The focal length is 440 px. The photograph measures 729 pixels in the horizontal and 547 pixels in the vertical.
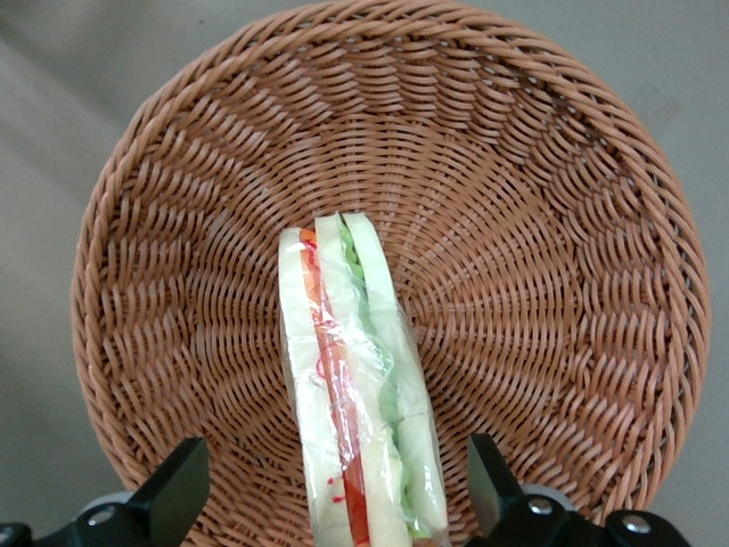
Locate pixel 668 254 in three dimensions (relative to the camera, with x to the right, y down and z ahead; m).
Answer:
(0.127, -0.011, 0.186)

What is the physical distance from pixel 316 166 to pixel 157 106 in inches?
3.11

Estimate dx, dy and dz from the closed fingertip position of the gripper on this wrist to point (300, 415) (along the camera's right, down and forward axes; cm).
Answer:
(-1.3, -0.2, 0.2)

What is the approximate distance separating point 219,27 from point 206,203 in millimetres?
101

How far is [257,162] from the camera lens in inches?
9.49

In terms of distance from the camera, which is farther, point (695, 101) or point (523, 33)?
point (695, 101)

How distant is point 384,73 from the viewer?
8.21 inches

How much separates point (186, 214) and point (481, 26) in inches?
6.69

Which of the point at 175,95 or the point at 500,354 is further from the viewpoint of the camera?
the point at 500,354

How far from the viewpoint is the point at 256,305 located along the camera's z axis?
0.25 meters

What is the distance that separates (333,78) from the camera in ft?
0.69

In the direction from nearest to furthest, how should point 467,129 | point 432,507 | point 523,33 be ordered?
1. point 432,507
2. point 523,33
3. point 467,129

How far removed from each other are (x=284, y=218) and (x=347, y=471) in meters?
0.14

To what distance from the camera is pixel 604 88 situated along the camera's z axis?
0.596 feet

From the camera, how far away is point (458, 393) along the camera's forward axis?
24.4 centimetres

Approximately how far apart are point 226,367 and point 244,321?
30 mm

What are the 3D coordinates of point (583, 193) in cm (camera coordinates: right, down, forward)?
(10.4, -4.2, 21.1)

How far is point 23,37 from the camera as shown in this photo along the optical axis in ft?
0.84

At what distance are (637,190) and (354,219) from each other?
126 mm

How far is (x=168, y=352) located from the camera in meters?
0.25

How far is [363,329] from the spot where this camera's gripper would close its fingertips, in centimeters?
3.8

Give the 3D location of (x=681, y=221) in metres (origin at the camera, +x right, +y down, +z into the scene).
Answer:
(0.131, -0.025, 0.184)

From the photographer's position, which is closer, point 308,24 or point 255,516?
point 308,24

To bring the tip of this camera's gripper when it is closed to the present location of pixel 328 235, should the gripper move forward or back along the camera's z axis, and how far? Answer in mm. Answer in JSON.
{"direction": "forward", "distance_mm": 46}

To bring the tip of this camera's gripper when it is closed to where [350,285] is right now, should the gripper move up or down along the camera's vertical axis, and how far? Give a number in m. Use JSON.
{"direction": "up", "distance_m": 0.050}

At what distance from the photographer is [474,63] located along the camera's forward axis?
194mm

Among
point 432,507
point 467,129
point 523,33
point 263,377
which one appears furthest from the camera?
point 263,377
